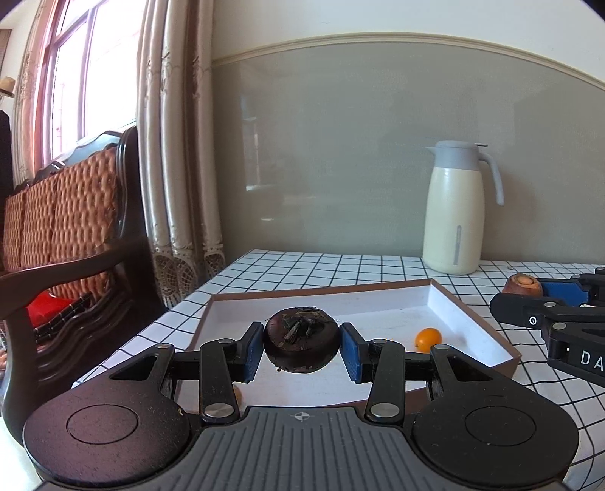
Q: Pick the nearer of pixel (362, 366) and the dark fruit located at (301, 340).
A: pixel (362, 366)
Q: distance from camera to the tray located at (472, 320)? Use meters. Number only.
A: 0.306
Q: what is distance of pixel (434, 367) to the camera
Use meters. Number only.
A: 0.083
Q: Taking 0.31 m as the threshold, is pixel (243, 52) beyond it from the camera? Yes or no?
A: Yes
